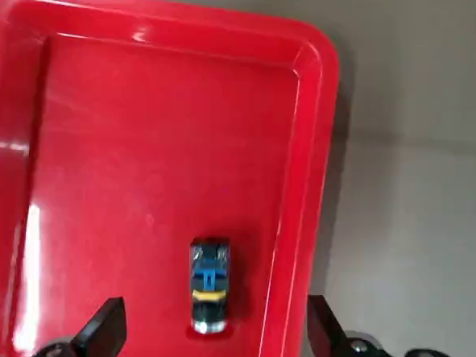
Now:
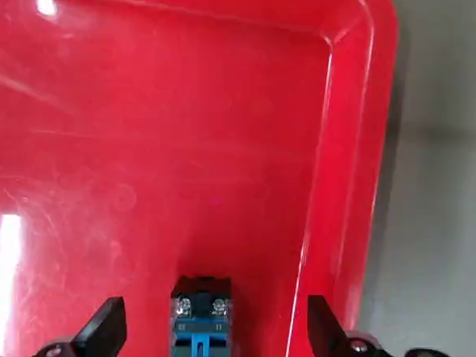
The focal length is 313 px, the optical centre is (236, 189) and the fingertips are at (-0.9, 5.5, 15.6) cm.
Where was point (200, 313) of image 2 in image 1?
[209, 257]
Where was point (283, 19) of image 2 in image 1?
[263, 58]
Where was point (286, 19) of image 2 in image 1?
[265, 58]
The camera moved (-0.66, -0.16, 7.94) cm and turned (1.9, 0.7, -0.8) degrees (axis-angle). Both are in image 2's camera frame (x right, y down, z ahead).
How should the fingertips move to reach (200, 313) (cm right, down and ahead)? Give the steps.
Same point in image 1: (209, 257)
Lens distortion: small
With the camera's turn undone = (209, 257) rotated by (-1.9, -0.7, 0.8) degrees = (204, 268)
Shift in y = 268 - 313 = -45 px
Pixels from centre = 268 - 189 = 79 px
Depth = (focal length · move down - pixels from centre · move ahead) / shift = (313 · (-0.16) - 79 · 7.94) / (-45) = (-50.08 - 627.26) / (-45) = -677.34 / (-45) = 15.1 cm
Right of the camera = (x - centre x) · depth / focal length = (200 - 236) · 15.1 / 313 = -1.7 cm
Down from the camera = (y - centre y) · depth / focal length = (313 - 189) · 15.1 / 313 = 6.0 cm
Offset = (right, down, depth) - fingertips = (-1.7, 6.0, 15.1) - (-0.9, 5.5, 15.6) = (-0.8, 0.5, -0.5) cm
Is that point where the fingertips would close? yes
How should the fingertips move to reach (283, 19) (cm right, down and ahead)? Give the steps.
Same point in image 1: (263, 58)
Lens distortion: small
With the camera's turn undone = (263, 58) rotated by (-1.9, -0.7, 0.8) degrees = (261, 71)
Shift in y = 71 - 19 = 52 px
Pixels from centre = 71 - 189 = -118 px
Depth = (focal length · move down - pixels from centre · move ahead) / shift = (313 · (-0.16) - (-118) · 7.94) / 52 = (-50.08 - (-936.92)) / 52 = 886.84 / 52 = 17.1 cm
Right of the camera = (x - centre x) · depth / focal length = (283 - 236) · 17.1 / 313 = 2.6 cm
Down from the camera = (y - centre y) · depth / focal length = (19 - 189) · 17.1 / 313 = -9.3 cm
Offset = (right, down, depth) - fingertips = (2.6, -9.3, 17.1) - (-0.9, 5.5, 15.6) = (3.5, -14.8, 1.5) cm
Is that point where the fingertips would close? no
